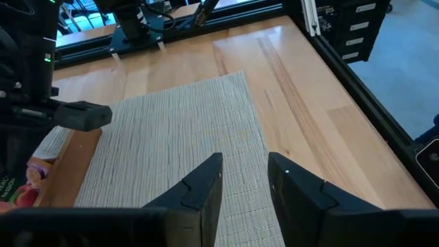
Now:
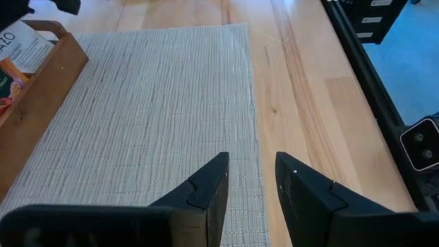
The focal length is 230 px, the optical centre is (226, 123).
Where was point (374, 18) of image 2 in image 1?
[356, 40]
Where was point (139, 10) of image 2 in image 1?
[141, 75]
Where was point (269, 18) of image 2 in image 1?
[262, 62]
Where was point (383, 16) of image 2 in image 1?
[364, 36]
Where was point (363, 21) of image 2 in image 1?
[346, 44]
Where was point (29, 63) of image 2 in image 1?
[51, 148]
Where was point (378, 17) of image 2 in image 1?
[360, 38]
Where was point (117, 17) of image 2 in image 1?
[122, 86]
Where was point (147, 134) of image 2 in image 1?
hidden
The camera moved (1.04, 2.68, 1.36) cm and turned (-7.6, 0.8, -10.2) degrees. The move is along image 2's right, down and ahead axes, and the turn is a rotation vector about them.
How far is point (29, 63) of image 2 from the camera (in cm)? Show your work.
Same point in image 1: (51, 148)
Lens distortion: small
With the camera's turn undone = (51, 148) rotated by (7.6, -0.8, 10.2) degrees = (46, 86)
Disparity in y = 86 - 63 = 23 px
Pixels from centre = 86 - 123 = -37 px
Depth = (focal length · move down - pixels from centre · move ahead) / disparity = (230 · 2.68 - (-37) · 1.36) / 23 = (616.4 - (-50.32)) / 23 = 666.72 / 23 = 29.0 cm
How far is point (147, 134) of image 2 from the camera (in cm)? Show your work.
Same point in image 1: hidden, so can't triangulate
Depth ≈ 27.7 cm
